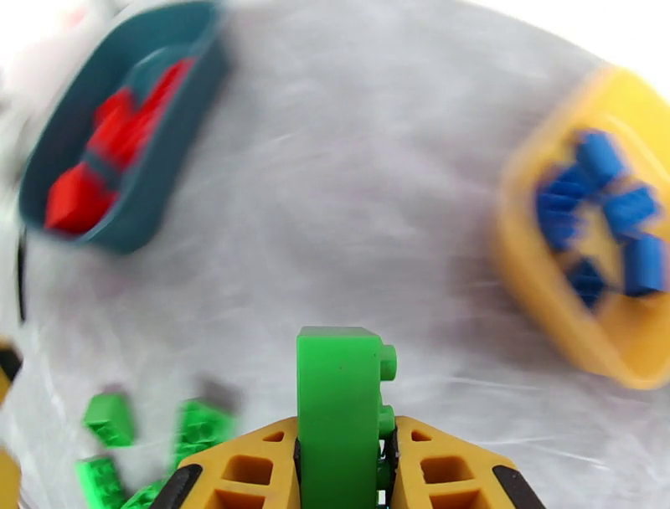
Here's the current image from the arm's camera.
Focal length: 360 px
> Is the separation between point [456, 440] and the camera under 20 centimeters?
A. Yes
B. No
A.
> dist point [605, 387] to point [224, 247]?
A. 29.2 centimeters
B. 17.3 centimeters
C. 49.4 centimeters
A.
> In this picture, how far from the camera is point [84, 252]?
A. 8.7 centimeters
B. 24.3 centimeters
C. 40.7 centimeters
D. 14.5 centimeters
B.
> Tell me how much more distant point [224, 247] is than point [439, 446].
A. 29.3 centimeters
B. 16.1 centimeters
B.
